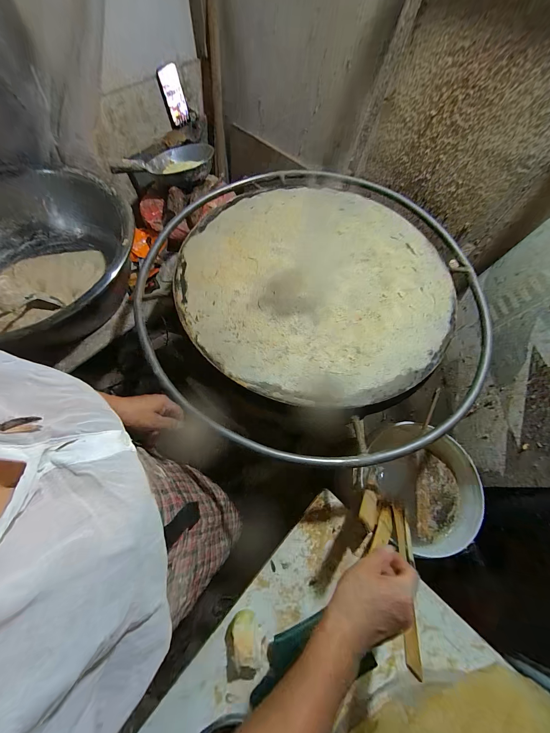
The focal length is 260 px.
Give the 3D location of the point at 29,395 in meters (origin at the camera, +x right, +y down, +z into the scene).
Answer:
(-0.189, 0.023, 0.203)

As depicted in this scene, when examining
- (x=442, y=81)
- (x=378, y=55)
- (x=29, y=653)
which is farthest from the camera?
(x=378, y=55)

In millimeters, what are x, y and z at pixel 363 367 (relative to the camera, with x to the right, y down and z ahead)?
(173, 2, 517)

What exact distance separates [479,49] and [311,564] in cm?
116.1

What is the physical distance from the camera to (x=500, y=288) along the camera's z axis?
75.2 cm

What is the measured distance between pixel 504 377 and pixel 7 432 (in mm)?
961

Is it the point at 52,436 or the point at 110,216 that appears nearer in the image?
the point at 52,436

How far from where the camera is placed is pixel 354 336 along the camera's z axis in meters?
0.547

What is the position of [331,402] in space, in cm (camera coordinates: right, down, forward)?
(10.4, 6.6, 48.7)

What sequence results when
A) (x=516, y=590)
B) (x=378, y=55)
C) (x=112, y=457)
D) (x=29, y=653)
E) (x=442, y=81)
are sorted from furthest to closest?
(x=516, y=590), (x=378, y=55), (x=442, y=81), (x=112, y=457), (x=29, y=653)

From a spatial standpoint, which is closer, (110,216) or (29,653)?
(29,653)

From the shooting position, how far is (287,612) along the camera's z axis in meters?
0.506

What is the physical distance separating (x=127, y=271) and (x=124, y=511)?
838mm

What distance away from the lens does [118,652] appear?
0.609 feet

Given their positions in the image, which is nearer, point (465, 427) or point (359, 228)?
point (359, 228)

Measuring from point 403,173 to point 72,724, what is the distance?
3.796ft

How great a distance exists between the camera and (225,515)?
0.628 meters

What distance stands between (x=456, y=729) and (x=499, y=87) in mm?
1229

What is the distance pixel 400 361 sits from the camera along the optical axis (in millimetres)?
532

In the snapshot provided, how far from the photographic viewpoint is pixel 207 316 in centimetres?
54.8

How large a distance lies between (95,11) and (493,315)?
4.160 feet

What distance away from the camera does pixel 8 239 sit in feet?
2.720

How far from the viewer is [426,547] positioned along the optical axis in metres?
0.596
